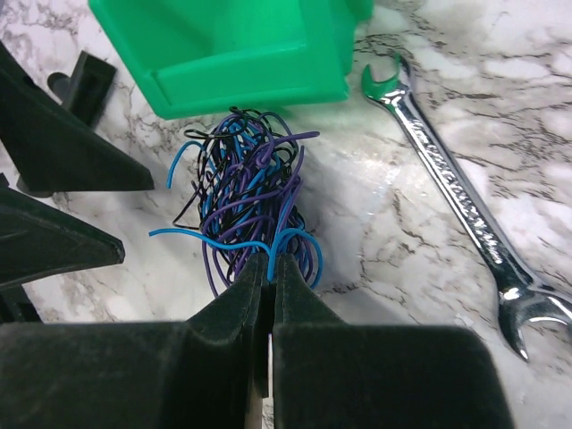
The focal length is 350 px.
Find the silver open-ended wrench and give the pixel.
(456,192)

